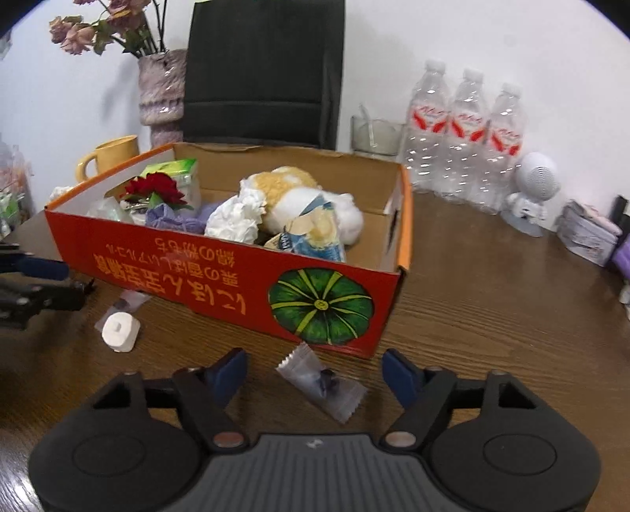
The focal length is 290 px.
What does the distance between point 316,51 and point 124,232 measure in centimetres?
33.9

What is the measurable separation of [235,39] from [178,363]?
459mm

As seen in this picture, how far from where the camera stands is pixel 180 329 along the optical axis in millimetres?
191

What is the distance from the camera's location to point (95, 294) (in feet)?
0.682

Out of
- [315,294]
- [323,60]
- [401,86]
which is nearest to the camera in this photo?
[315,294]

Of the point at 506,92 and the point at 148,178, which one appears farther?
the point at 506,92

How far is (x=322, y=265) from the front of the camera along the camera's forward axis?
0.144 metres

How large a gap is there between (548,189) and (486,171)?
0.363ft

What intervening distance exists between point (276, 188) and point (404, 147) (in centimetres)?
27.2

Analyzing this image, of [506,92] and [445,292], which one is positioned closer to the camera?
[445,292]

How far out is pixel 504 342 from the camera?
20.2 cm

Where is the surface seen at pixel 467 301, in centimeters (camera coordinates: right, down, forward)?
(13.9, 1.6, 24.1)

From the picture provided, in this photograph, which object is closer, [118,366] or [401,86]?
[118,366]

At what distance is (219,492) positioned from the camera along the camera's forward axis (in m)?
0.039

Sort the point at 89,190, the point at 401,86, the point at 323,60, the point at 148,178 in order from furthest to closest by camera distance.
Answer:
the point at 401,86, the point at 323,60, the point at 89,190, the point at 148,178

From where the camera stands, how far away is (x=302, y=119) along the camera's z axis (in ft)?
1.230

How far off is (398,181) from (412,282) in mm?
129

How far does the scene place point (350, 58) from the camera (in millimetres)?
390

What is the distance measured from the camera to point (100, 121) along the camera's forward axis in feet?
2.015

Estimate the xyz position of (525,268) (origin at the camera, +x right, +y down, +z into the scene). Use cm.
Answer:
(26.2, -1.9, 29.8)

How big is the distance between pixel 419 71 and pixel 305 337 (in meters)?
0.464

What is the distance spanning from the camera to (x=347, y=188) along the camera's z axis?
346 mm

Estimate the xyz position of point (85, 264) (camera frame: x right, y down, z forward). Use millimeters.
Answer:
(-220, -19, 216)
